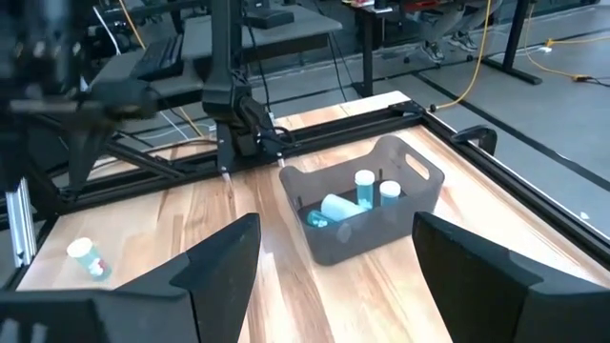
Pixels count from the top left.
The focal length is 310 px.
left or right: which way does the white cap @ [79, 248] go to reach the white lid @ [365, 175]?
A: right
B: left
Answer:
A
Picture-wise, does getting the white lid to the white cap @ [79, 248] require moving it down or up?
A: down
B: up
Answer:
A
